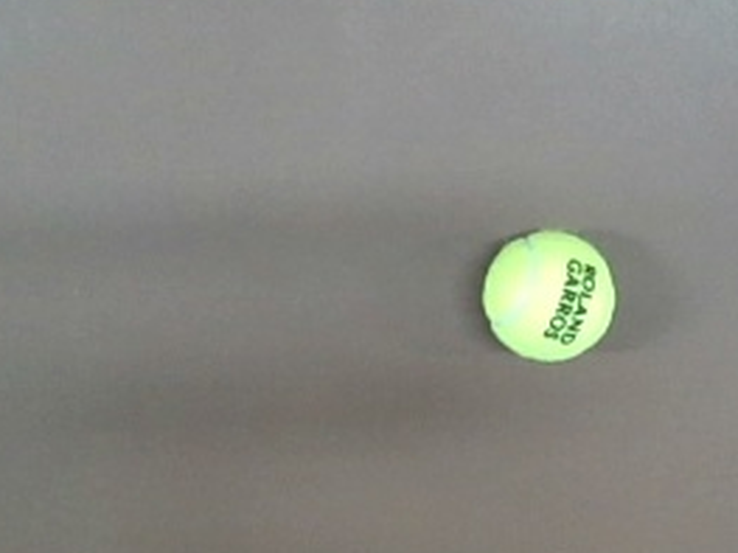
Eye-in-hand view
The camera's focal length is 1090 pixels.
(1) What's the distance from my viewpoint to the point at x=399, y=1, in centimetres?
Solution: 58.5 cm
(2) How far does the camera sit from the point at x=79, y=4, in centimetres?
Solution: 61.8 cm
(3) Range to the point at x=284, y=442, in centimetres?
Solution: 64.7 cm
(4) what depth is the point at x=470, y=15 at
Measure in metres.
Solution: 0.579 m
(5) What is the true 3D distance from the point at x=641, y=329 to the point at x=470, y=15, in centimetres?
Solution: 19.6 cm
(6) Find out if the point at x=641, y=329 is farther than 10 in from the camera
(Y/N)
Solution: Y
